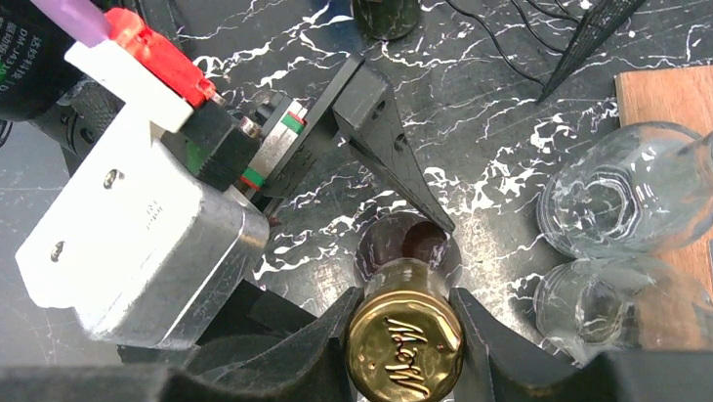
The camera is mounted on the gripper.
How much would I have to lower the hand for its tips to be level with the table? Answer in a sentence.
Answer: The tool tip's height over the table is 27.2 centimeters.
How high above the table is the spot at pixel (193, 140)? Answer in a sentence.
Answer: The spot at pixel (193, 140) is 33.2 centimeters above the table.
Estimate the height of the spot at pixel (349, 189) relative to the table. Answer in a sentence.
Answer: The spot at pixel (349, 189) is 0.0 centimeters above the table.
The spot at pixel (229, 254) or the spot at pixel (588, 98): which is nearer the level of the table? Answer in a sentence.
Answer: The one that's lower is the spot at pixel (588, 98).
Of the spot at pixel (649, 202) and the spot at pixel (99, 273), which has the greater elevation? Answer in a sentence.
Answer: Of the spot at pixel (649, 202) and the spot at pixel (99, 273), the spot at pixel (99, 273) is higher.
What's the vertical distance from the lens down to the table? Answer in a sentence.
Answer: The lens's height over the table is 42.2 centimeters.
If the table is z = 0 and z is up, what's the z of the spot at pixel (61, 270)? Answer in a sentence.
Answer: The spot at pixel (61, 270) is 33.2 centimeters above the table.
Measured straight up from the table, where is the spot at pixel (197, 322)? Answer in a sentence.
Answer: Relative to the table, the height of the spot at pixel (197, 322) is 31.8 centimeters.
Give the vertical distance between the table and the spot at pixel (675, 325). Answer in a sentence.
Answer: The spot at pixel (675, 325) is 19.0 centimeters above the table.
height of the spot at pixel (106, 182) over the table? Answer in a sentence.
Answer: Relative to the table, the height of the spot at pixel (106, 182) is 33.1 centimeters.
